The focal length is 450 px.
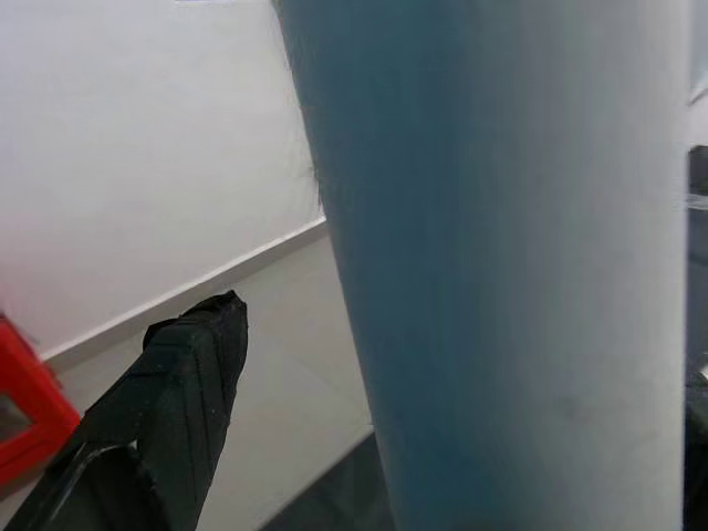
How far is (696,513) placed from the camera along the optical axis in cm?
6.2

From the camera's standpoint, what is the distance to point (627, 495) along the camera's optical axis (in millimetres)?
62

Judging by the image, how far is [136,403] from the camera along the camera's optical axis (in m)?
0.063

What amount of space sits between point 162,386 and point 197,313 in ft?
0.082

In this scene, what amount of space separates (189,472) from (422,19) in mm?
74

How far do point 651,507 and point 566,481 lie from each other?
0.014 metres

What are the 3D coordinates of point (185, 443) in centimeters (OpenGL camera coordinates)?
(-2.7, -2.9, -7.0)

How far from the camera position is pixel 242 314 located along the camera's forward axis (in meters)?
0.102

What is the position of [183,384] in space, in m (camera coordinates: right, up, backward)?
(-0.027, -0.020, -0.070)

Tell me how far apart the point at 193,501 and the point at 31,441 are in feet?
3.365

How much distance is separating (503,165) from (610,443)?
41mm

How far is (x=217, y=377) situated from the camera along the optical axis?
0.084m

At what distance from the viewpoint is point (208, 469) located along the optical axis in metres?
0.079

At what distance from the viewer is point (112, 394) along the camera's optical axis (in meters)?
0.065

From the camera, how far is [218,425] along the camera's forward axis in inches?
3.32

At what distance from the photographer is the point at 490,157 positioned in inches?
1.88

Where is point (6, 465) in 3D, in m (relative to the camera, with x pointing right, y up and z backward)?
(-0.659, -0.388, -0.840)
